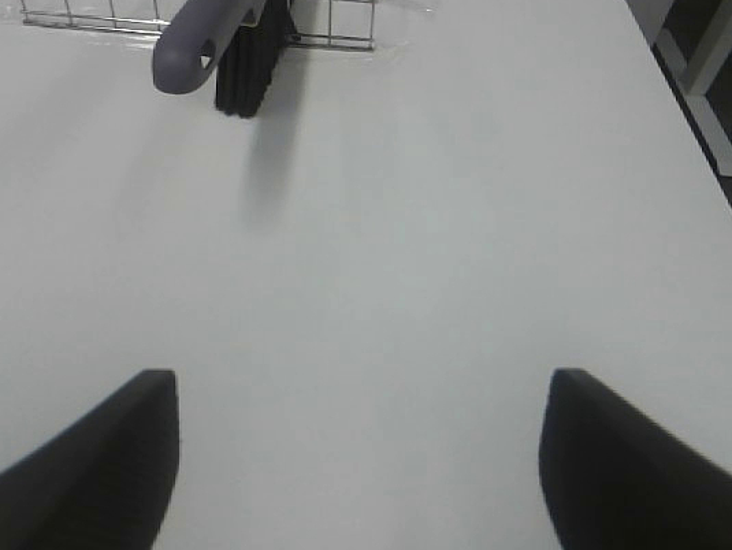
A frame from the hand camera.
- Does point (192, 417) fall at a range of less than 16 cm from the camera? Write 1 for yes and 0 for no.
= 0
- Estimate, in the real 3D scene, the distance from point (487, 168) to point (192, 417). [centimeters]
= 27.9
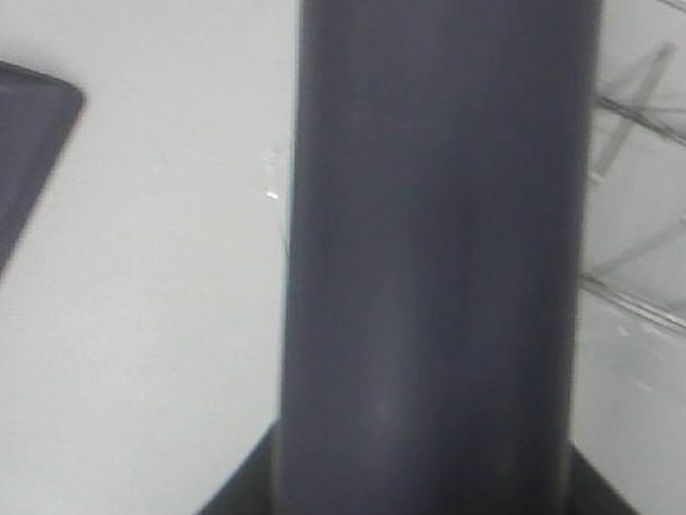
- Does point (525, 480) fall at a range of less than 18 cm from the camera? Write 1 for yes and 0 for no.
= 1
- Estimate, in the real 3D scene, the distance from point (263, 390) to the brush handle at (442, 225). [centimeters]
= 28.8
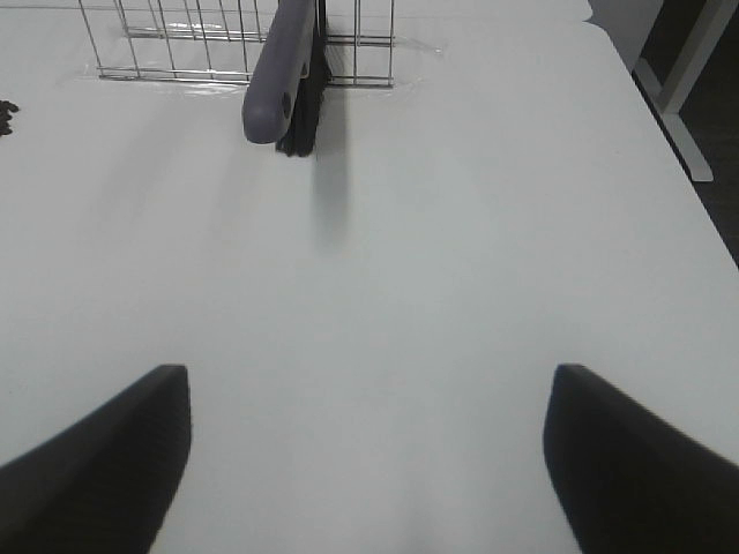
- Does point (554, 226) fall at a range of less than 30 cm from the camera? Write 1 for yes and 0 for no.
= 0
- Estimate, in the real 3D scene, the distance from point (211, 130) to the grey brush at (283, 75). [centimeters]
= 19.1
